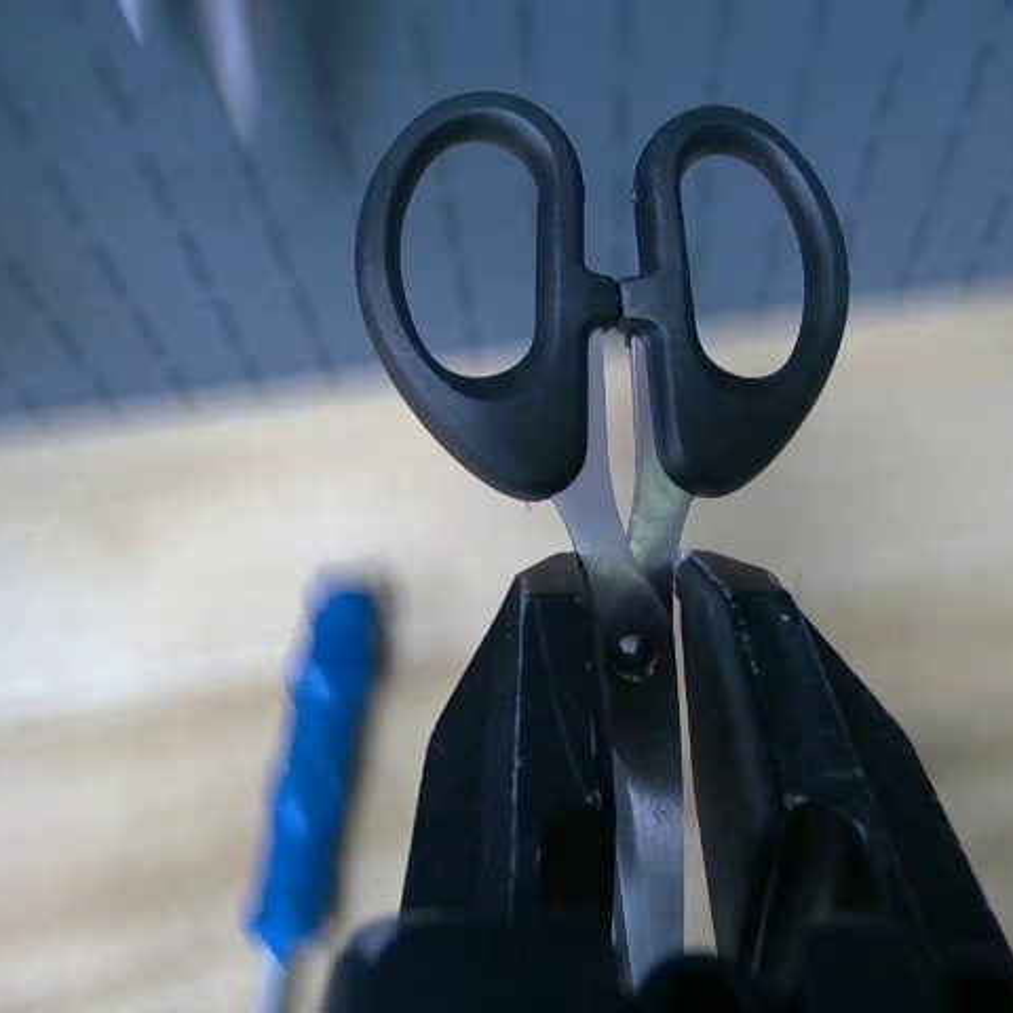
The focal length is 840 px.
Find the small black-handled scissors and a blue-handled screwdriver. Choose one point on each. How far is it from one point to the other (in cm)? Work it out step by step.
Small black-handled scissors: at (606, 296), depth ≈ 9.2 cm
Blue-handled screwdriver: at (317, 762), depth ≈ 19.9 cm
Difference in the image plane ≈ 10.5 cm
Depth difference = 19.9 - 9.2 = 10.7 cm
Straight-line distance = √(difference in the image plane² + depth difference²) = √(10.5² + 10.7²) = 15.0 cm
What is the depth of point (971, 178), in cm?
24.7
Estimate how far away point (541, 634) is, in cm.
8.3
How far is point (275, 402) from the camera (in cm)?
28.2
